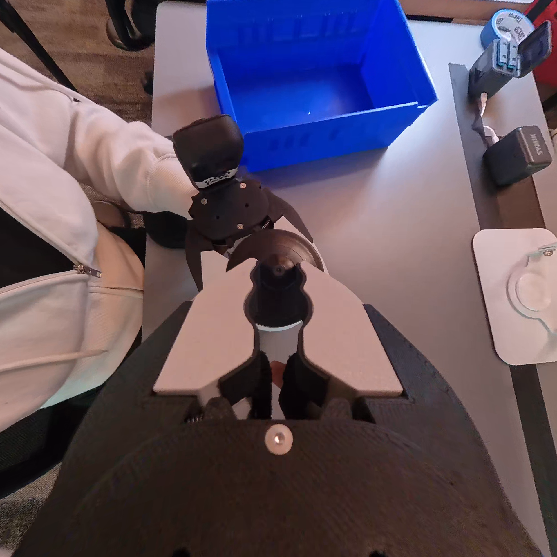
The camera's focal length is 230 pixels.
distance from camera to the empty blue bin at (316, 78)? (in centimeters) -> 43.8 cm.
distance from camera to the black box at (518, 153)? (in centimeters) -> 38.8 cm.
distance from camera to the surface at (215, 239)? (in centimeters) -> 22.0 cm.
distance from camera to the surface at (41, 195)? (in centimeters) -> 22.9 cm.
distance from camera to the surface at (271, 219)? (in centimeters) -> 22.9 cm.
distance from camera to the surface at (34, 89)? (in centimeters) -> 25.2 cm.
